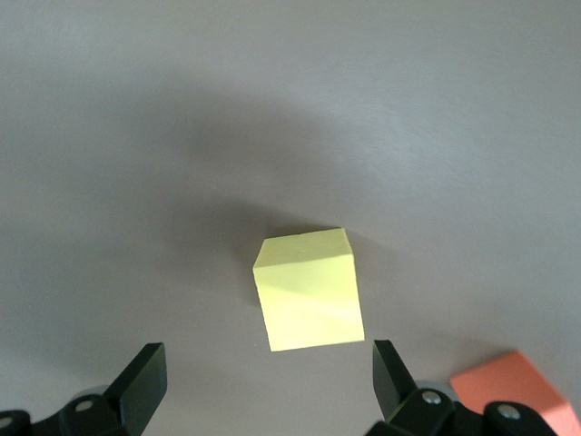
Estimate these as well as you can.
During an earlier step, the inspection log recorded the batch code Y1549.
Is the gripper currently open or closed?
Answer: Open
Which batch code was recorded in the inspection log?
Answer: Y1549
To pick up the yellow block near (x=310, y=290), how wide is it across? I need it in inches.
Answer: ~2.4 inches
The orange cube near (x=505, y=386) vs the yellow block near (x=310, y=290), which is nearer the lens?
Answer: The yellow block
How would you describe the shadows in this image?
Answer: Soft, diffuse shadows fall across parts of the scene.
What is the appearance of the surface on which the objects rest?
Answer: A plain, smooth grey surface
